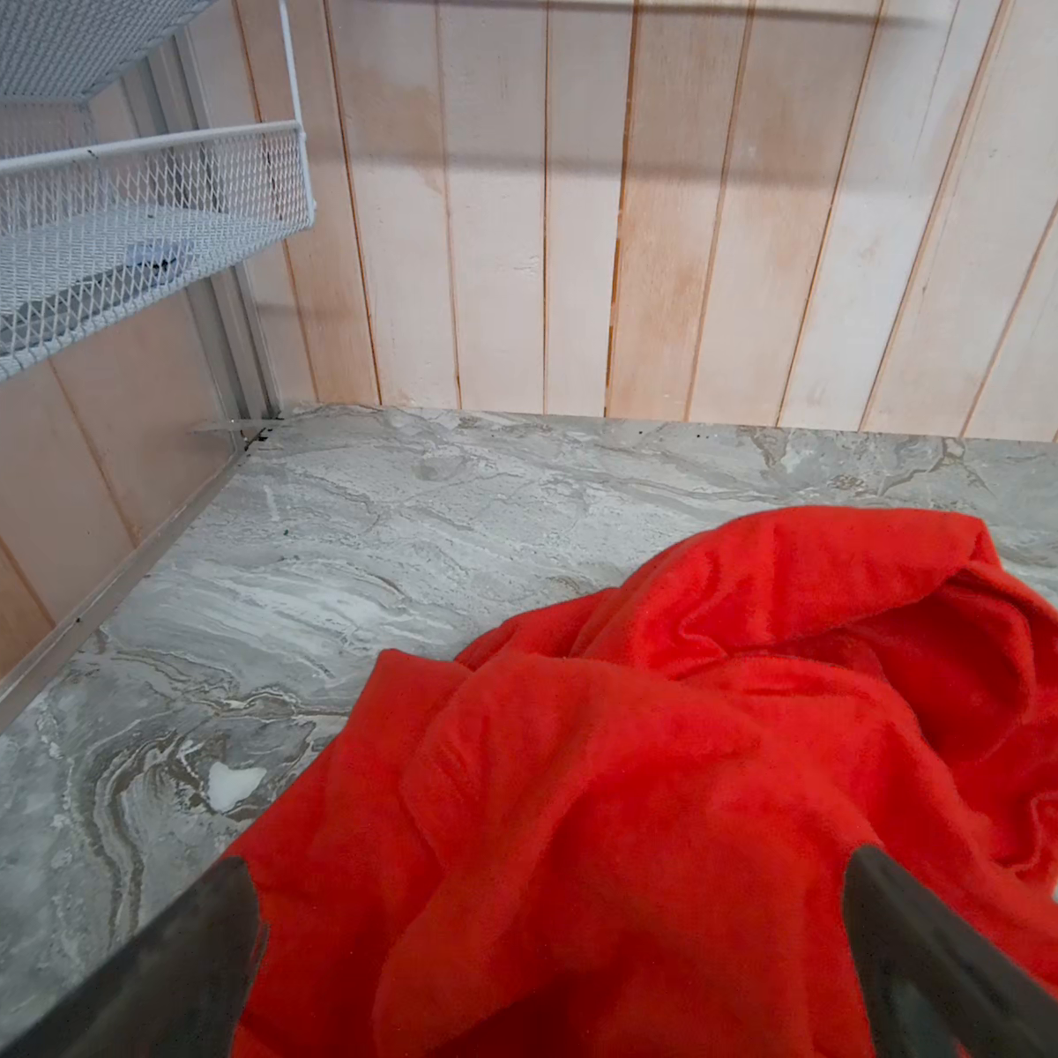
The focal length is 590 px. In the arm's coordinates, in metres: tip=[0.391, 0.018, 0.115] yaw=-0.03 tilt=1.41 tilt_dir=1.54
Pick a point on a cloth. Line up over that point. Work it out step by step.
Cloth: pixel (726, 733)
Going straight down, the gripper lands at: (544, 1034)
Gap right in the picture ~ 0.041 m
Gap up in the picture ~ 0.037 m
Picture right, in the arm's axes = (cos(yaw), sin(yaw)) = (cos(-0.03), sin(-0.03)) = (1.000, -0.030)
Picture up, in the arm's axes = (-sin(yaw), cos(yaw)) = (0.030, 1.000)
Move = gap right * picture right + gap up * picture up = 0.041 * (1.000, -0.030) + 0.037 * (0.030, 1.000) = (0.042, 0.036) m
Target = tip + move = (0.391, 0.018) + (0.042, 0.036) = (0.433, 0.054) m
Length of the move = sqrt(0.042**2 + 0.036**2) = 0.055 m
Lined up before the move (within 0.02 m)? 0.055 >= 0.02, so no
